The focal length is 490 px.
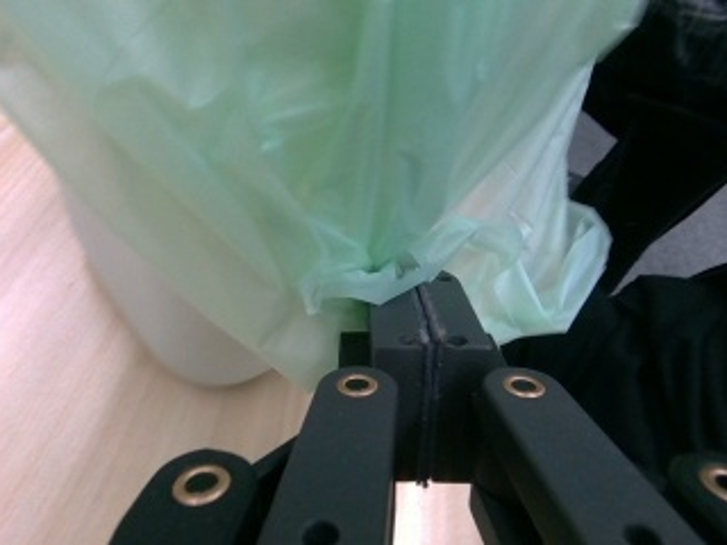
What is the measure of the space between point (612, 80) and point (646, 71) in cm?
3.3

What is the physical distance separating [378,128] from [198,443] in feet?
0.41

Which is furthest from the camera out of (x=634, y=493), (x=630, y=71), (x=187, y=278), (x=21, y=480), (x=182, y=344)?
(x=630, y=71)

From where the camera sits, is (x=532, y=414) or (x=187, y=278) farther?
(x=187, y=278)

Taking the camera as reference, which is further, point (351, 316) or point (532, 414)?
point (351, 316)

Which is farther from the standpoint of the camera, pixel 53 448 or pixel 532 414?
pixel 53 448

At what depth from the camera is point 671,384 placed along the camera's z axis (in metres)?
0.32

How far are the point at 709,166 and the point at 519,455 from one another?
50.4cm

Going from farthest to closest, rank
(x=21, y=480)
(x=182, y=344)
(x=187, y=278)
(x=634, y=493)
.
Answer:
(x=182, y=344) > (x=21, y=480) > (x=187, y=278) > (x=634, y=493)

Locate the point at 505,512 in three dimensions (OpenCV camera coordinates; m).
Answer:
(0.020, 0.034, 0.070)

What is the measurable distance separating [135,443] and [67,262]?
0.250 feet

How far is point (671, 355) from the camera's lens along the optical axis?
0.34 metres

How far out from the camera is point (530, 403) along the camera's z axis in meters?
0.07

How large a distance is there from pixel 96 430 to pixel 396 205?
12.4cm

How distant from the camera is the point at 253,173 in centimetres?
11.0

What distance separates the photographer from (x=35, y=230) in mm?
189

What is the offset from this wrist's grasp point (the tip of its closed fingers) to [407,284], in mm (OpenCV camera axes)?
(0, -5, -4)

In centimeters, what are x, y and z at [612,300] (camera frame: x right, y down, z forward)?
(20.9, 2.4, 41.2)

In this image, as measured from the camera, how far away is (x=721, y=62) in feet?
1.19

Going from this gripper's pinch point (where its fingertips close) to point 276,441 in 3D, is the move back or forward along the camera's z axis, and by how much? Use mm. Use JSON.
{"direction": "forward", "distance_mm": 54}

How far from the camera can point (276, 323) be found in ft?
0.36

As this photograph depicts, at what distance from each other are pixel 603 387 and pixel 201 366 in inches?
11.77

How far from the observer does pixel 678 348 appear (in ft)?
1.10

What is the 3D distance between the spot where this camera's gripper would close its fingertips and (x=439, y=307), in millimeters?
19

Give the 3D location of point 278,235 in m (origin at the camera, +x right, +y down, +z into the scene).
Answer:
(-0.016, -0.007, 0.095)

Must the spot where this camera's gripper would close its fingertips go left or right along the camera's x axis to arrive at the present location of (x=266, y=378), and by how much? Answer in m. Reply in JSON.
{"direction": "left", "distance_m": 0.045}

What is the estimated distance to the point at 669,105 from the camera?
1.326 ft
